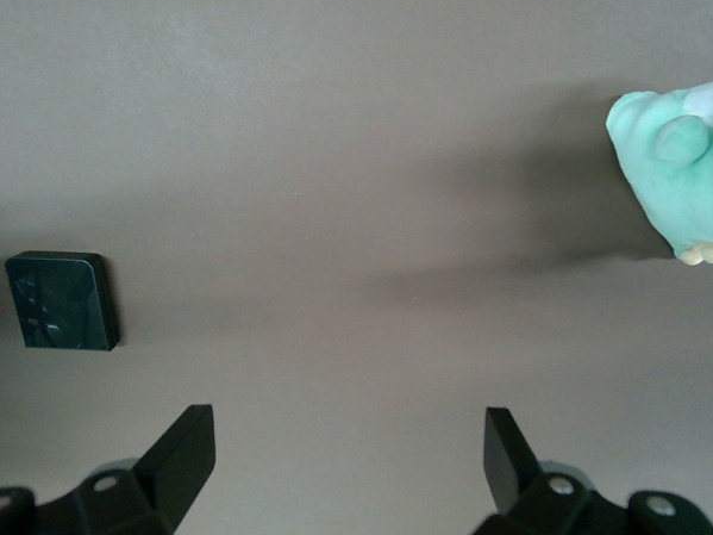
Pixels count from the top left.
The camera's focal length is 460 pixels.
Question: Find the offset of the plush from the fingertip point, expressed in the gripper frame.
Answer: 17 centimeters right, 11 centimeters up and 9 centimeters forward in the gripper frame.

